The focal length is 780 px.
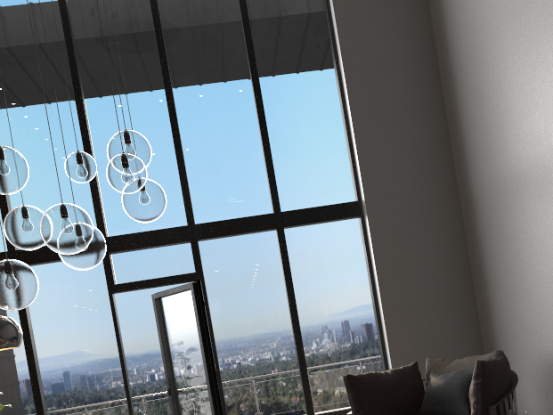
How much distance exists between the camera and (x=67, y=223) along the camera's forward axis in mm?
3670

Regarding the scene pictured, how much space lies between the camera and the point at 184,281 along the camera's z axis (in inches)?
304

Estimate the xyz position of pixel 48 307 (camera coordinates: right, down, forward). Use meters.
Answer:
(-2.21, 0.98, 7.72)

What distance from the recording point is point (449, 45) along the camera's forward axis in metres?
7.66

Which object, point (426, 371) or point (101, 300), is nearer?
point (426, 371)

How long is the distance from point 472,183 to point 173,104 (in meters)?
3.00

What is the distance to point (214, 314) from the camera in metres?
7.79

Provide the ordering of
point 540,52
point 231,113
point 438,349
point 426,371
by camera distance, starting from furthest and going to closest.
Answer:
point 231,113 > point 438,349 > point 426,371 > point 540,52

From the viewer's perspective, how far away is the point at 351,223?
8.02m

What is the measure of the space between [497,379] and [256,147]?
3.67 metres

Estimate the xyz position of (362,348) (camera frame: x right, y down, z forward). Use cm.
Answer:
(87, 142, 780)

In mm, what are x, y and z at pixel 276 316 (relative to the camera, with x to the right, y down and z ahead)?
(-4, 1090, 7815)

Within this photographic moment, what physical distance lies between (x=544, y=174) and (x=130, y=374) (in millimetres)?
20859

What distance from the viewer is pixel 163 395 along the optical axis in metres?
24.6

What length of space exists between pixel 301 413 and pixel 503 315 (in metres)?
2.25

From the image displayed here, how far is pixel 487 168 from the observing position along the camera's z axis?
6949 millimetres

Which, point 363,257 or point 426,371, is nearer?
point 426,371

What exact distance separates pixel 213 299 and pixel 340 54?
8.92 feet

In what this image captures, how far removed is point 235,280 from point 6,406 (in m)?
2.53

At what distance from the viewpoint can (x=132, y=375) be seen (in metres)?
24.7

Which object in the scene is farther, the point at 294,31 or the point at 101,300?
the point at 294,31

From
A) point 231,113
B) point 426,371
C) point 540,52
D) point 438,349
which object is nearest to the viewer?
point 540,52

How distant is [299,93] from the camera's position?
822 centimetres
